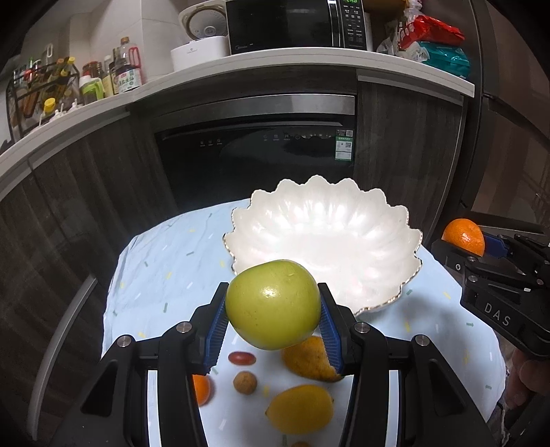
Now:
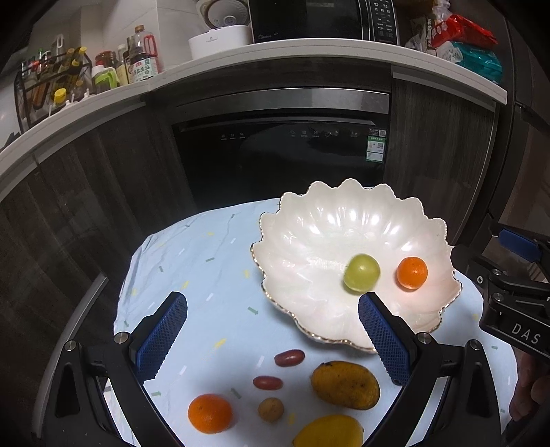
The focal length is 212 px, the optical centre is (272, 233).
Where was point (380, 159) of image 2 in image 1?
[348, 157]
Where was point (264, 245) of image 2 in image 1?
[235, 235]
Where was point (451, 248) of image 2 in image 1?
[415, 233]
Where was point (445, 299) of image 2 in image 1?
[406, 275]
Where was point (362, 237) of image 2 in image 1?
[329, 226]
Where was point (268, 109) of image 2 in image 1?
[243, 115]
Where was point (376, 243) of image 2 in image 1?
[343, 231]
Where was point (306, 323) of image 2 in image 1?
hidden
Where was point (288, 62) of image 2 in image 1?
[261, 71]
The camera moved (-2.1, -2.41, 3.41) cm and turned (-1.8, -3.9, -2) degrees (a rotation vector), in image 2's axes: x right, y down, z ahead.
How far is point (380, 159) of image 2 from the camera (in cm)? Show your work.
In image 1: (348, 157)
Lens distortion: too large to triangulate
Depth ~ 44.4 cm
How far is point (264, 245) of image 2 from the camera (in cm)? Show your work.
In image 1: (235, 235)
Lens distortion: small
Without the rotation = (235, 235) rotated by (1.8, 3.9, 2) degrees = (250, 227)
Parallax in y = 227 - 245 = -18 px
Pixels from centre = 227 - 233 = -6 px
Depth = (focal length * move down - pixels from centre * move ahead) / parallax = (212 * (-2.41) - (-6) * 3.41) / (-18) = (-510.92 - (-20.46)) / (-18) = -490.46 / (-18) = 27.2 cm
